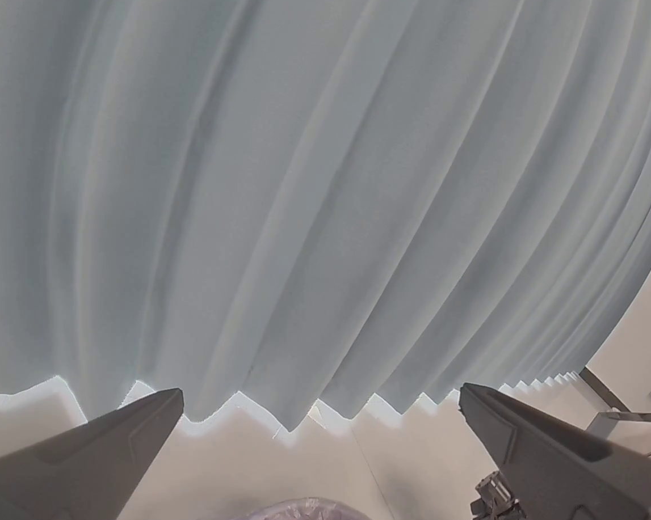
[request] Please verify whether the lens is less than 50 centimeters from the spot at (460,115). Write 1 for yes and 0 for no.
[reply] 1
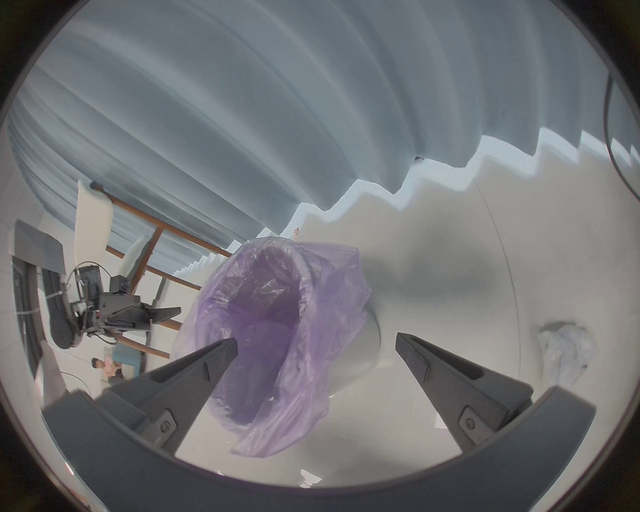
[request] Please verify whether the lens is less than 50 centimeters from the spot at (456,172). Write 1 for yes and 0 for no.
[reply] 1
